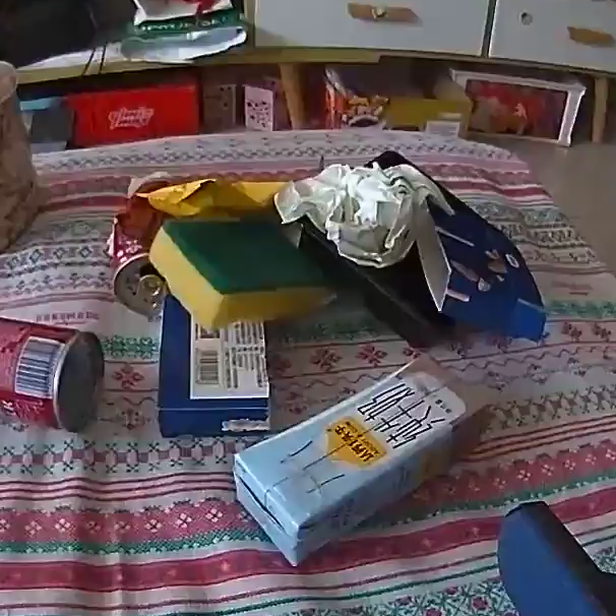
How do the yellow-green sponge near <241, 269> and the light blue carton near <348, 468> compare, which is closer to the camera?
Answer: the light blue carton
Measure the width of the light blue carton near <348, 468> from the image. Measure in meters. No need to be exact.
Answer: 0.06 m
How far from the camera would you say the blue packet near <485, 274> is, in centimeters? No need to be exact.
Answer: 35 cm
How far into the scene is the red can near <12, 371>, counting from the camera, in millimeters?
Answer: 305 mm
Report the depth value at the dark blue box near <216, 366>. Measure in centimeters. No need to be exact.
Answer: 34 cm
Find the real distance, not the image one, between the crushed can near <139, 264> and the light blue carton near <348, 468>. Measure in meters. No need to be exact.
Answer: 0.19 m
